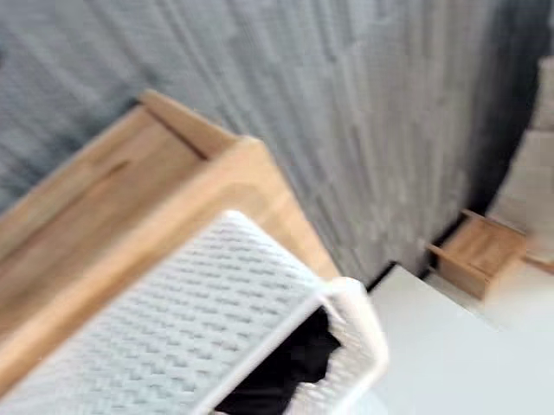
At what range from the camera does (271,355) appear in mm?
118
